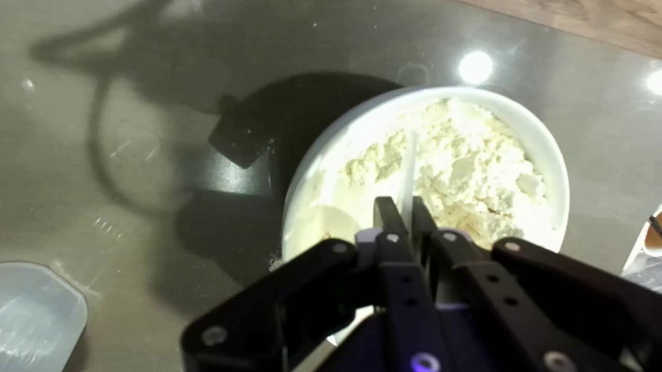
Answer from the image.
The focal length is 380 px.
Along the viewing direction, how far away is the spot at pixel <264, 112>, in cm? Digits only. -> 23.0
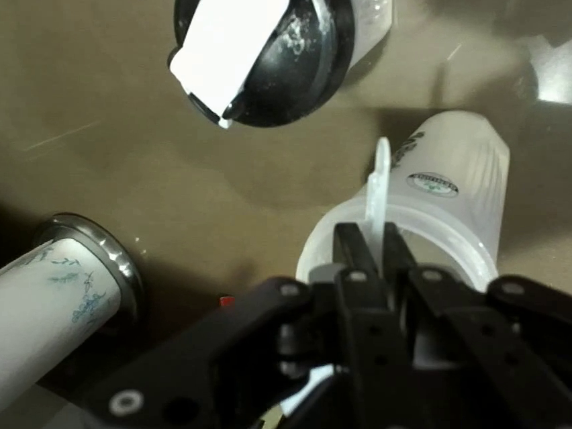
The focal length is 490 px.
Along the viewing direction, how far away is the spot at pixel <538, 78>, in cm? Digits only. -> 32.1
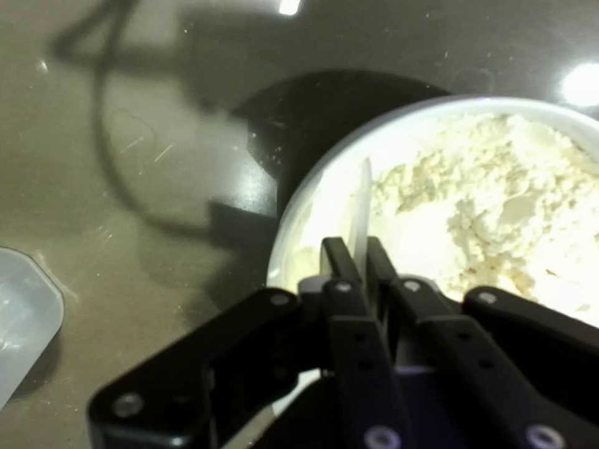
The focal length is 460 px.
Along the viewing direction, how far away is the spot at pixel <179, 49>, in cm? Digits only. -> 21.9
